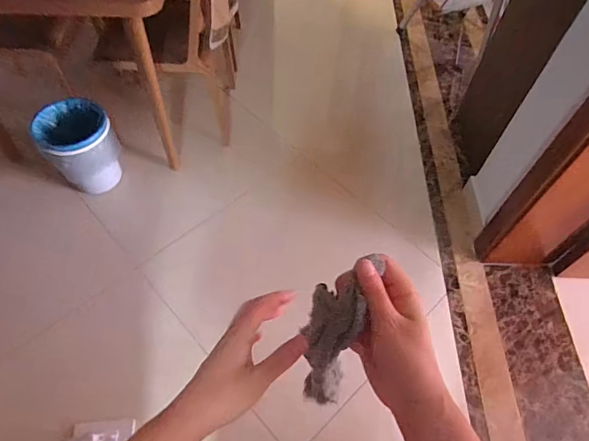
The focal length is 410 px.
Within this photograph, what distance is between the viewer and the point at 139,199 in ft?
5.712

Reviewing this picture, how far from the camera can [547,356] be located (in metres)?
1.304

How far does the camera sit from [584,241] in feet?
4.177

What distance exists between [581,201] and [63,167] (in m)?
1.655

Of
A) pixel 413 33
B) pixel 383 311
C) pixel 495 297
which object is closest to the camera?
pixel 383 311

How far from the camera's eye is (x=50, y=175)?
83.97 inches

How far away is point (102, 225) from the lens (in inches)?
67.00

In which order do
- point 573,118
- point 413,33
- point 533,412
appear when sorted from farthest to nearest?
1. point 413,33
2. point 533,412
3. point 573,118

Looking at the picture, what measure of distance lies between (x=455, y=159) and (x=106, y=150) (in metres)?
1.332

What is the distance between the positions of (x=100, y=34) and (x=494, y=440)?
1725 millimetres

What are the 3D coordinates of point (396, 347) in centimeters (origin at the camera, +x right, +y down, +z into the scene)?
(7.6, 9.5, 30.8)

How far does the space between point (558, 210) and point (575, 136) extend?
0.388m

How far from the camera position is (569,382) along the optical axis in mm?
1253

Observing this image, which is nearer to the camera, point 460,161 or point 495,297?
point 495,297

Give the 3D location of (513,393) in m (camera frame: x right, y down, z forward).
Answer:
(0.650, 0.514, 1.226)

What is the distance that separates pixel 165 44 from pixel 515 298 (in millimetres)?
1415

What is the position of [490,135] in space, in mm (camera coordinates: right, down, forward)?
(675, -293, 1425)

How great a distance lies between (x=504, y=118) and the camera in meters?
1.341

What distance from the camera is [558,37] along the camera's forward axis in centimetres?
107.2

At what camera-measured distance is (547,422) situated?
120.4cm

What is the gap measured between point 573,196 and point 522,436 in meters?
0.716

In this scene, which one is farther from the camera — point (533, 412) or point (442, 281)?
point (442, 281)

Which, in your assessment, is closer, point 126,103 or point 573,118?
point 573,118
